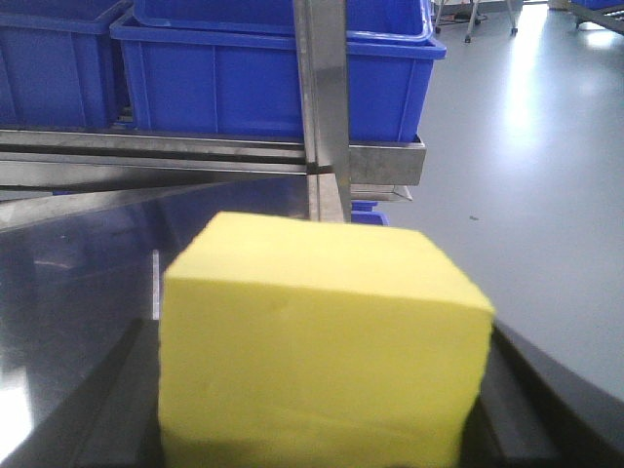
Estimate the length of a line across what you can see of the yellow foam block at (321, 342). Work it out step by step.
Real size ~ 5.2 cm
Edge pixels: (161, 339), (487, 347)
Apparent size = sqrt((487 - 161)**2 + (347 - 339)**2) = 326 px
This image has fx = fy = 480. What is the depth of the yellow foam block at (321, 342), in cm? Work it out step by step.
Distance from the camera = focal length * real size / apparent size = 480 * 5.2 / 326 = 7.7 cm
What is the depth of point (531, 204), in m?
2.02
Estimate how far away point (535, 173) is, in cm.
224.6
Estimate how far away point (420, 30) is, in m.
0.73
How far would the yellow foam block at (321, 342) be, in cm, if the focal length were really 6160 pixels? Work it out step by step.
Distance from the camera = focal length * real size / apparent size = 6160 * 5.2 / 326 = 98.3 cm
